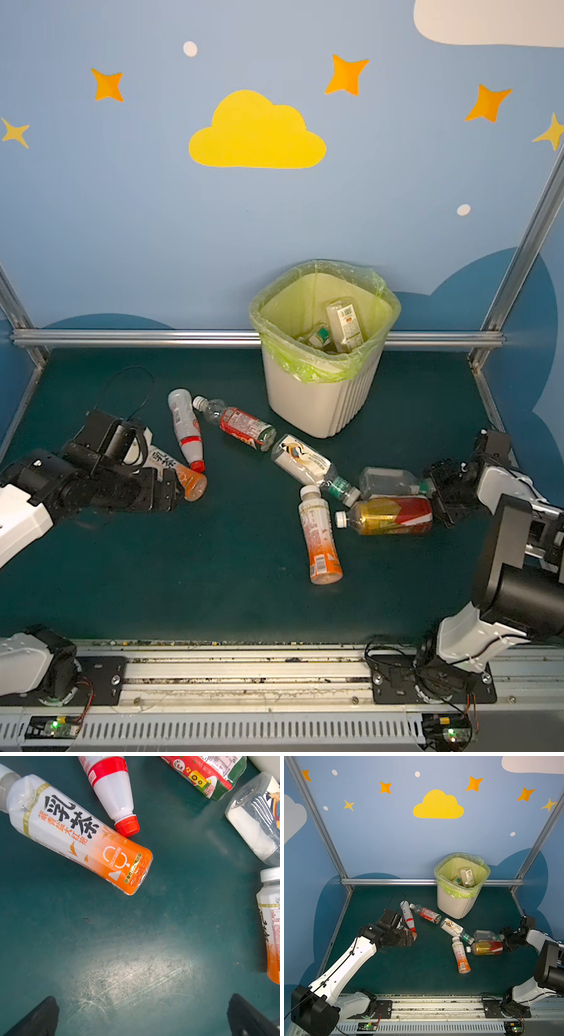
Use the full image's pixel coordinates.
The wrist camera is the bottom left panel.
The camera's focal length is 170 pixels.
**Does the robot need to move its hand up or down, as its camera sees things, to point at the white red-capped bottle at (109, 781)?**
up

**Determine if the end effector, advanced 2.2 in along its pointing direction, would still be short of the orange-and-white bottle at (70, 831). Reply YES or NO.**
YES

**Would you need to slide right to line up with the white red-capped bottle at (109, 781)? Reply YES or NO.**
NO

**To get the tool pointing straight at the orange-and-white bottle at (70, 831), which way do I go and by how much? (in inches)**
2.9 left, 2.7 up

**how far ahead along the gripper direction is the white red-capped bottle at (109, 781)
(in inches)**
6.7

